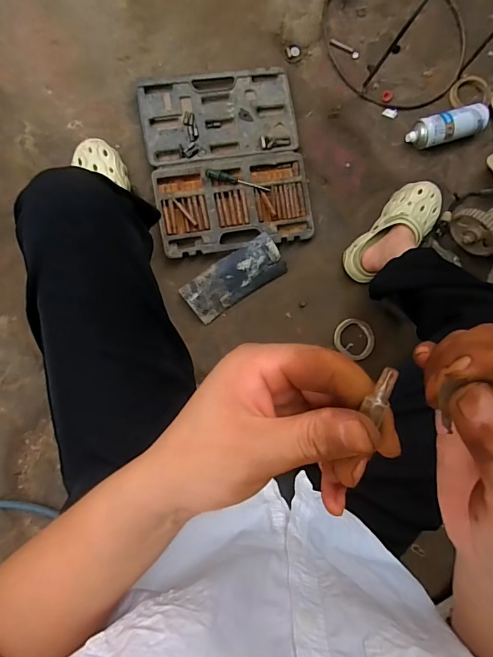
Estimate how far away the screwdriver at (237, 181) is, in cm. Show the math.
Edges: (206, 172), (270, 187)
Real span parallel to the image plane ≈ 14.3 cm
Apparent span = √((270 − 206)² + (187 − 172)²) = 66 px
Focal length ≈ 410 px
Depth = focal length × real span ÷ apparent span = 410 × 14.3 ÷ 66 = 88.8 cm
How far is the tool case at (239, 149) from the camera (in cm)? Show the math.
Edges: (209, 74), (239, 248)
Real span parallel to the image plane ≈ 39.4 cm
Apparent span = √((239 − 209)² + (248 − 74)²) = 177 px
Depth = focal length × real span ÷ apparent span = 410 × 39.4 ÷ 177 = 91.3 cm
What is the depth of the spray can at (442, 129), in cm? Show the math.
Edges: (404, 140), (490, 116)
Real span parallel to the image plane ≈ 20.8 cm
Apparent span = √((490 − 404)² + (140 − 116)²) = 89 px
Depth = focal length × real span ÷ apparent span = 410 × 20.8 ÷ 89 = 95.8 cm
